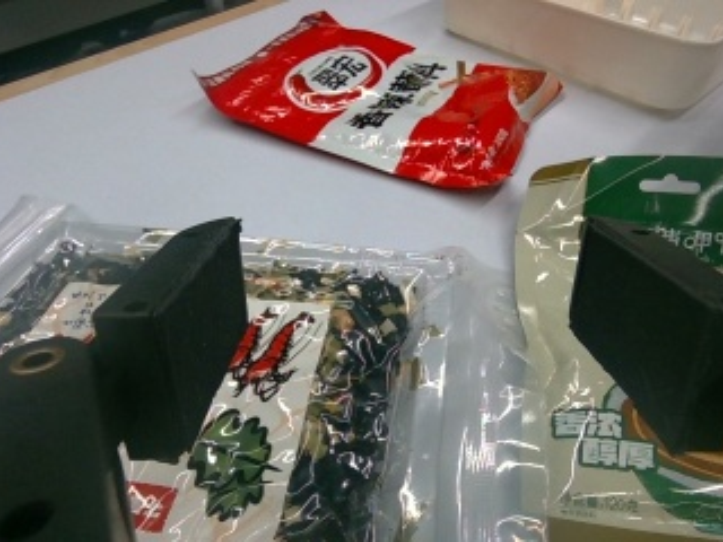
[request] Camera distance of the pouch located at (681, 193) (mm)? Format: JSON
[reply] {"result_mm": 215}
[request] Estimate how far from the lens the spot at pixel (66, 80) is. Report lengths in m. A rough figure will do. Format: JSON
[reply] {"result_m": 0.38}
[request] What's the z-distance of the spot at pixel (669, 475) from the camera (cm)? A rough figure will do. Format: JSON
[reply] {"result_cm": 15}
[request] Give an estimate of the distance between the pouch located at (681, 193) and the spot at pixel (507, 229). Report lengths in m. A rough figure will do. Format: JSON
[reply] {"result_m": 0.08}
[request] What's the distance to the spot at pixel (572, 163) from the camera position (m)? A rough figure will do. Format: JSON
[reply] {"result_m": 0.24}
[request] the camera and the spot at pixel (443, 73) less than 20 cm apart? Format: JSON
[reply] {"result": false}
